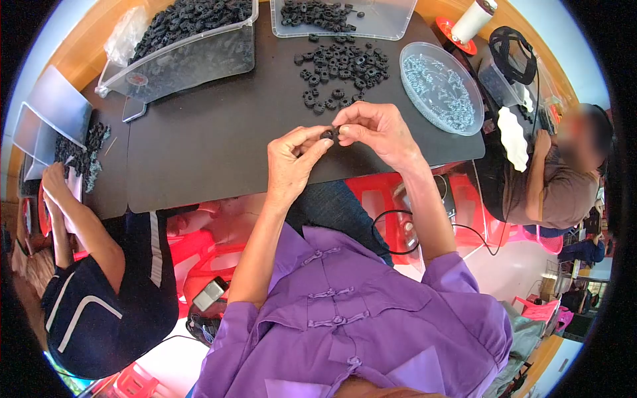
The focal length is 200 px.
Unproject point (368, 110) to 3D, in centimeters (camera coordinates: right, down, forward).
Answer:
(7.0, -9.5, 22.6)

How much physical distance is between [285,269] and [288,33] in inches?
20.10

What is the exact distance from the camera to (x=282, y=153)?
24.8cm

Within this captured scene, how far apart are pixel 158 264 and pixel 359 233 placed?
1.915 feet

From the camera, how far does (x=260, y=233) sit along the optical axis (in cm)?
27.3

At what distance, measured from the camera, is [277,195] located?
0.258 m

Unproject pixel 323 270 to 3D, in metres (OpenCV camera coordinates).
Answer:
(0.026, 0.156, 0.371)

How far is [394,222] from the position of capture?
23.74 inches

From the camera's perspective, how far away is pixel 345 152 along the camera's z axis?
0.332m

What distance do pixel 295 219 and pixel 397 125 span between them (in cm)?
30.8

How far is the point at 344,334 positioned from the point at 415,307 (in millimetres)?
108

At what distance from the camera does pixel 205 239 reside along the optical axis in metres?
0.980

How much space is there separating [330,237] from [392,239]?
0.297m

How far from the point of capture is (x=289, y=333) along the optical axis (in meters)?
0.214

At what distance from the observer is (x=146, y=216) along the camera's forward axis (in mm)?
492

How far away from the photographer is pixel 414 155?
22.1 centimetres

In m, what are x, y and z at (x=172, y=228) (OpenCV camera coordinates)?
(-0.674, 0.190, 0.818)
